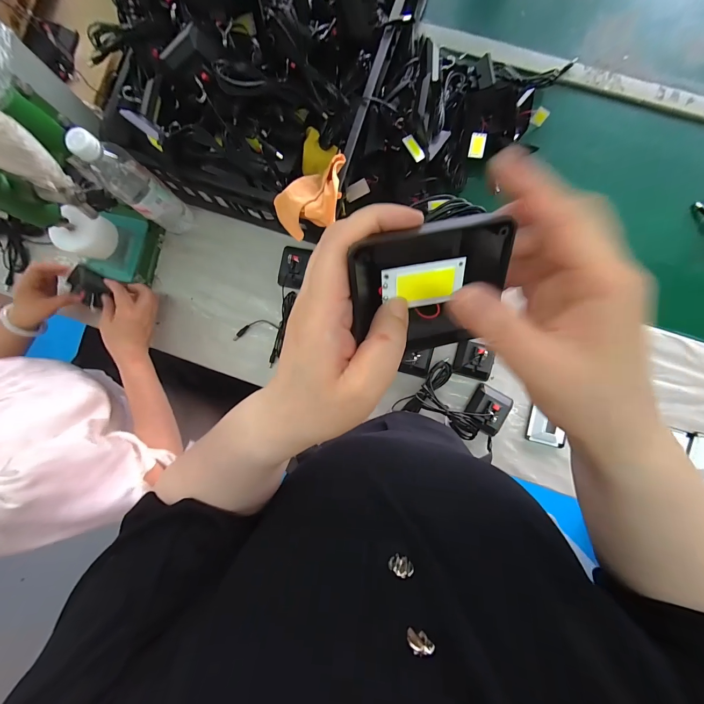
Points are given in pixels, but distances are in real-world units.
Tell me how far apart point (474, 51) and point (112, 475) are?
0.986 metres

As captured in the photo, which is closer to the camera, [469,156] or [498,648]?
[498,648]

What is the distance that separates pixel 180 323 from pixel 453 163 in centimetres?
61.3

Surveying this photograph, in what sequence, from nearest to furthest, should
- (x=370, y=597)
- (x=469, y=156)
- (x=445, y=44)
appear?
(x=370, y=597), (x=469, y=156), (x=445, y=44)

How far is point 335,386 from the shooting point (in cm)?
14.7

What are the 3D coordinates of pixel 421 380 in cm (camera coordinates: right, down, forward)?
(12.7, 5.1, 56.8)

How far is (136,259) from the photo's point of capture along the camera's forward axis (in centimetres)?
60.8

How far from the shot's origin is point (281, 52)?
0.441 meters

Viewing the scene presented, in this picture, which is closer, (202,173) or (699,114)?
(202,173)

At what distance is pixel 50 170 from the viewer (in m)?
0.380

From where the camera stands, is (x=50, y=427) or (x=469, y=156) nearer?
(x=50, y=427)

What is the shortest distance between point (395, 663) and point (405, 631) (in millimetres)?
14

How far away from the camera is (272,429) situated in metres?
0.174

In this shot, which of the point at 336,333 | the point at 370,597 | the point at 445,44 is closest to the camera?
the point at 336,333

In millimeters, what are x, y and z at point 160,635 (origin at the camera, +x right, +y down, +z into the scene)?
(-98, 144, 159)

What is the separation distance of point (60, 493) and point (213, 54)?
59.9 centimetres

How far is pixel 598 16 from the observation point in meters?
0.606

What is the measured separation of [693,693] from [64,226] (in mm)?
810

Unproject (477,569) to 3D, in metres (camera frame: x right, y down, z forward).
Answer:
(0.073, 0.126, 0.180)

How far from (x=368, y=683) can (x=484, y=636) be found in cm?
6.1

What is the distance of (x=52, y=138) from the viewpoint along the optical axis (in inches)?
17.84

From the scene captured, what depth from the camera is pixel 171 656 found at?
15.3 cm

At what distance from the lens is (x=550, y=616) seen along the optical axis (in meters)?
0.165
